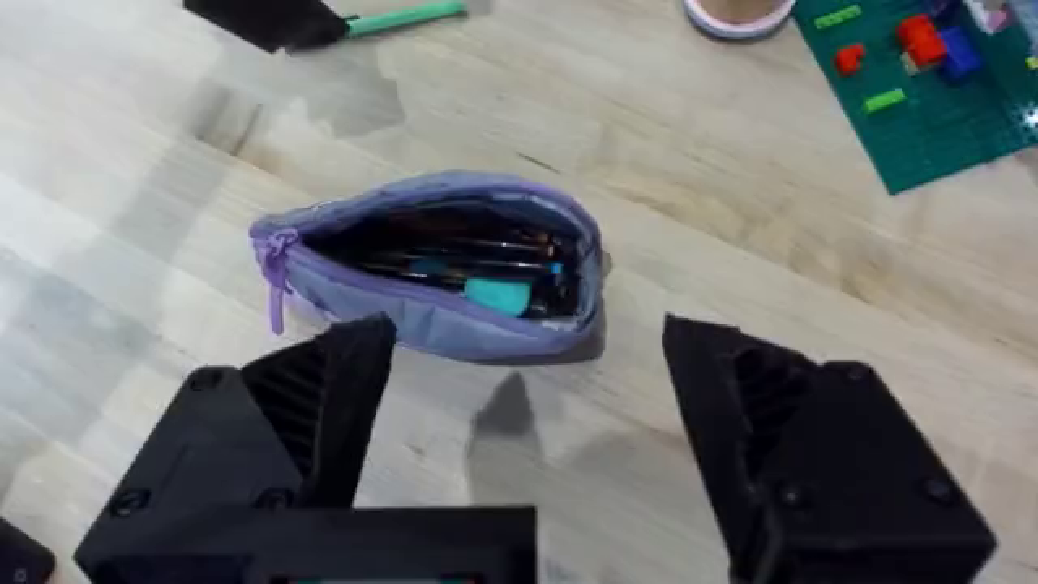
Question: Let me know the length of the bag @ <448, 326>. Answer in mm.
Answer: The true length of the bag @ <448, 326>, not its pixel size, is 190 millimeters.

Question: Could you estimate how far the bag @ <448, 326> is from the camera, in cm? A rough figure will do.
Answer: The bag @ <448, 326> sits 31 centimeters from the camera.

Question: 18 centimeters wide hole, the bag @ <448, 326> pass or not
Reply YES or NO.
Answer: YES.

